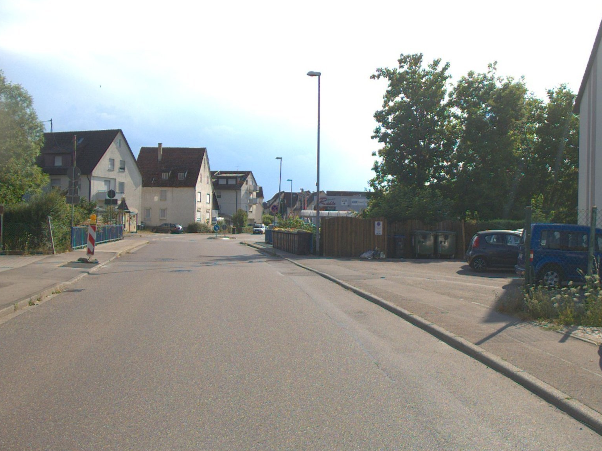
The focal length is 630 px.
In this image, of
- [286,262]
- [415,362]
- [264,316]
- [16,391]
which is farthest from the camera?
[286,262]

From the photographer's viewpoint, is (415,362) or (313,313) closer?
(415,362)

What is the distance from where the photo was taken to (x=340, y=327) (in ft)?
32.5

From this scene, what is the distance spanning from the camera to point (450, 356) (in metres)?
7.90

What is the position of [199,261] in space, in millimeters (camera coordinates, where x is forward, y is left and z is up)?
(25301, 4061, -1362)

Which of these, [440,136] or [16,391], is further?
[440,136]

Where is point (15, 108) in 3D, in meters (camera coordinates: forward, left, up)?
(40.35, 18.11, 7.10)

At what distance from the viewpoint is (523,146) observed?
1670 inches

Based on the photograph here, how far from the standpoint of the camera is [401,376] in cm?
680

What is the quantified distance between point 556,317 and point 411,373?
13.4 feet

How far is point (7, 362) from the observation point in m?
7.81

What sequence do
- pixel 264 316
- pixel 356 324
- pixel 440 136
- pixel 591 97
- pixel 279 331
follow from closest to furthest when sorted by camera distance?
1. pixel 279 331
2. pixel 356 324
3. pixel 264 316
4. pixel 591 97
5. pixel 440 136

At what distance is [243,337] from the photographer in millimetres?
9085

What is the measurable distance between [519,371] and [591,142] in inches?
935

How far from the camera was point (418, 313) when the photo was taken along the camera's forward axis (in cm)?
1086

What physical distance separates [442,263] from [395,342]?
59.4ft

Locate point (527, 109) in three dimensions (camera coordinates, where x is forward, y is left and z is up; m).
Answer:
(42.97, -15.54, 7.59)

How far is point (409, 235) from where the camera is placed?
31.8m

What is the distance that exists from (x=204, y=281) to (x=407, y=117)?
26978 millimetres

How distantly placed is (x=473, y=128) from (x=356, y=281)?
24358 mm

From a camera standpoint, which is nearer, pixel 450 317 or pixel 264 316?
pixel 450 317

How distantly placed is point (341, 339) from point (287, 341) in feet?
2.73

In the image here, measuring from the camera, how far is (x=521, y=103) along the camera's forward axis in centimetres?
4046
